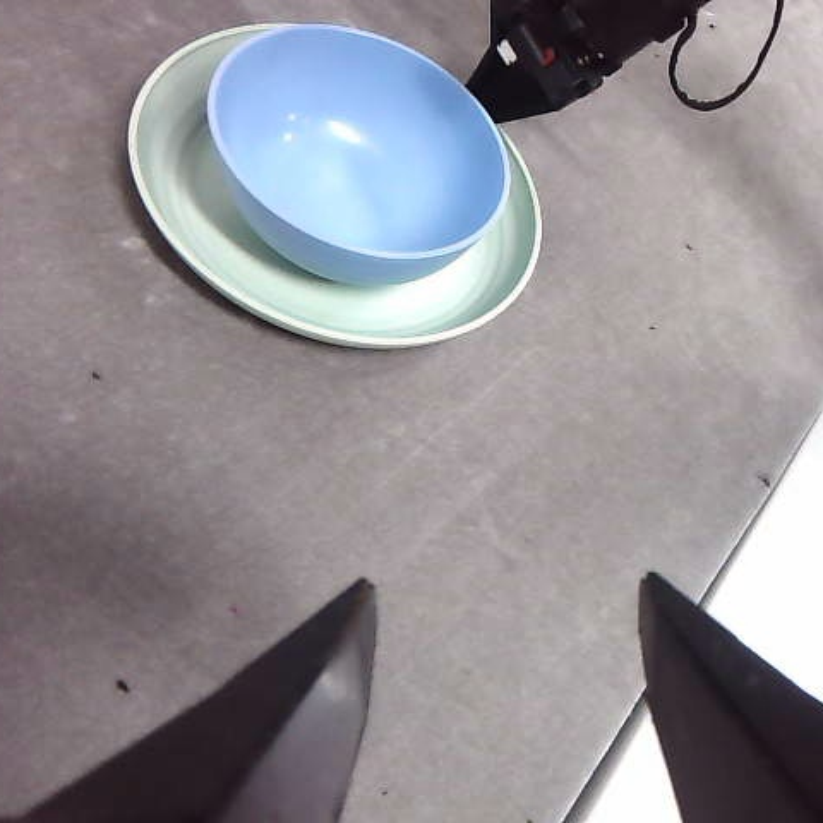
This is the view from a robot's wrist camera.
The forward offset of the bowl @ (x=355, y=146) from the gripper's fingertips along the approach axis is 340 mm.
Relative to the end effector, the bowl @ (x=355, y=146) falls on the left.
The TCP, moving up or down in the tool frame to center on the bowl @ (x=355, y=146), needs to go 58 mm up.
